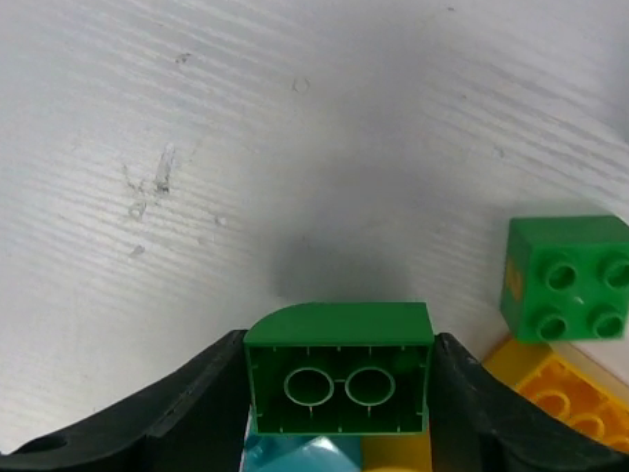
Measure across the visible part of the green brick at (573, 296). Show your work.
Physical size ≈ 3.4 cm
Edge pixels: (573, 217), (573, 340)
Size in the image = 340 - 217 = 123 px
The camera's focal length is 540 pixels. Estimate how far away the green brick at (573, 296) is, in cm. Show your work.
Distance = focal length · physical size / size in the image = 540 · 3.4 / 123 = 14.9 cm
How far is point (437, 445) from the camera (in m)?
0.12
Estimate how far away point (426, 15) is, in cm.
12.9
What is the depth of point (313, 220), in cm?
15.3
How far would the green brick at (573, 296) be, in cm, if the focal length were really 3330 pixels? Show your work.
Distance = focal length · physical size / size in the image = 3330 · 3.4 / 123 = 92.0 cm
